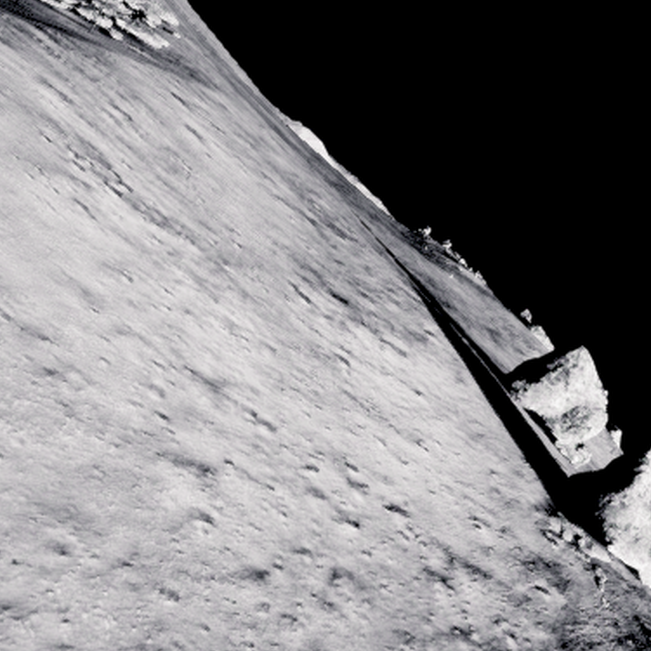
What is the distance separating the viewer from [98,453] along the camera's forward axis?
36.9 feet

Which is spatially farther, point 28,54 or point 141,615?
point 28,54

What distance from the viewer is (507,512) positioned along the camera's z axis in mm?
24331

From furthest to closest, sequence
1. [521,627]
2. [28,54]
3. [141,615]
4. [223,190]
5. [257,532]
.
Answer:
[223,190]
[28,54]
[521,627]
[257,532]
[141,615]

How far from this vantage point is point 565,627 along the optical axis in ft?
66.0

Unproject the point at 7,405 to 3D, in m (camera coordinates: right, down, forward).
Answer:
(-5.78, 1.52, 10.36)

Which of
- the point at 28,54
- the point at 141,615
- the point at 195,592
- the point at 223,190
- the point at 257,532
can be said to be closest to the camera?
the point at 141,615

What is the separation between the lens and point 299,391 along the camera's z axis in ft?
62.4

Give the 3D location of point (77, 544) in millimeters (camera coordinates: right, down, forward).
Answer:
(-4326, 3846, 9487)

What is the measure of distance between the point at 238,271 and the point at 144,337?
23.3ft

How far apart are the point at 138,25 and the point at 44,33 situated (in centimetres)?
1089

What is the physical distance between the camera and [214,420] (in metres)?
14.7

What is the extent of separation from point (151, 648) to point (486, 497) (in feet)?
60.3

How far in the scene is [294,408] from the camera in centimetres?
1805

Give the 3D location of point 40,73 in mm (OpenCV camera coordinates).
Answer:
(-8907, -7736, 19362)

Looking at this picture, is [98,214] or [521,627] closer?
[98,214]

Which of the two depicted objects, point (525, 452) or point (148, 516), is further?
point (525, 452)

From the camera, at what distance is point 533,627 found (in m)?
18.7

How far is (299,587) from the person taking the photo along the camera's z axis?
12789mm

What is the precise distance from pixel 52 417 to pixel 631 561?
28.7 m

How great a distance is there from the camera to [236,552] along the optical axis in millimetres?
12123

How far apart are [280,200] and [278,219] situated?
2625 mm

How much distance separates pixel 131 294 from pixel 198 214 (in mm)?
7061
